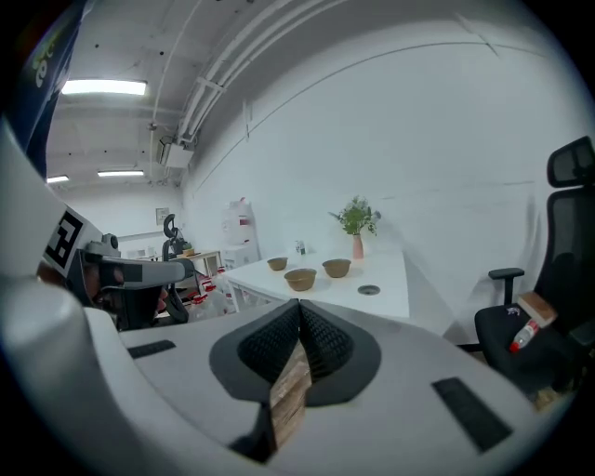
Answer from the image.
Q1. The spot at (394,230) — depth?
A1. 0.710 m

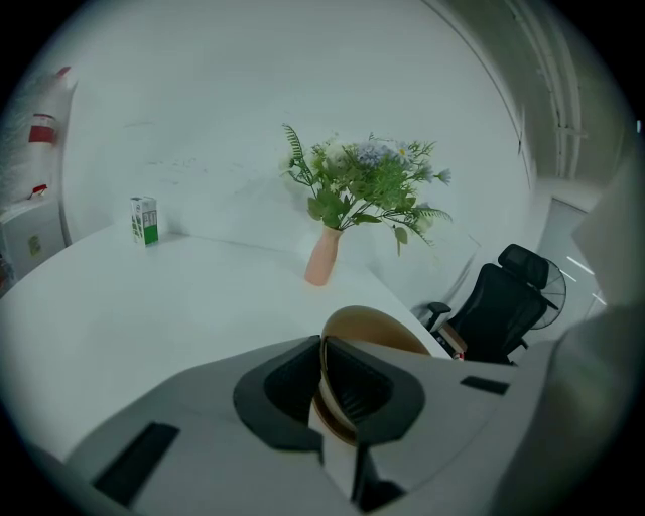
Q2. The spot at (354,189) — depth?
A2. 0.221 m

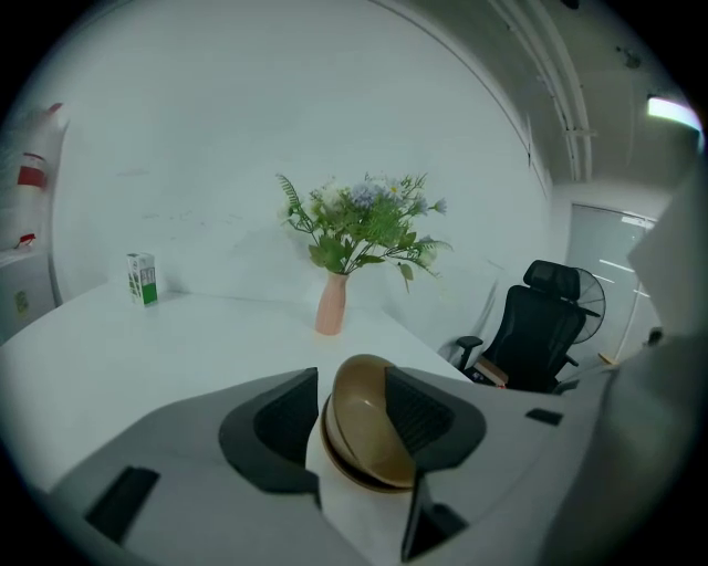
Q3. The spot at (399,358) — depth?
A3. 0.309 m

